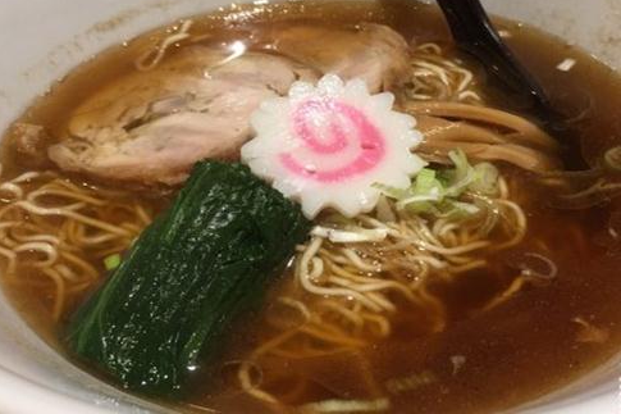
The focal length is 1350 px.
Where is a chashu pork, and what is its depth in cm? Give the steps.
Location: (209, 101)
Endpoints: (50, 158), (398, 35)
Apparent size = sqrt((398 - 50)^2 + (158 - 35)^2) = 369 px
Actual size: about 9.3 cm
Depth = focal length * actual size / apparent size = 1350 * 9.3 / 369 = 34.0 cm
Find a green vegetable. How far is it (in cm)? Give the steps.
Location: (187, 280)
Endpoints: (105, 369), (269, 187)
Apparent size = sqrt((269 - 105)^2 + (369 - 187)^2) = 245 px
Actual size: about 5.3 cm
Depth = focal length * actual size / apparent size = 1350 * 5.3 / 245 = 29.2 cm
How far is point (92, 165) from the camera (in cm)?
32.7
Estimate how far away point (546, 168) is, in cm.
33.2
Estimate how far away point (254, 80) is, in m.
0.35
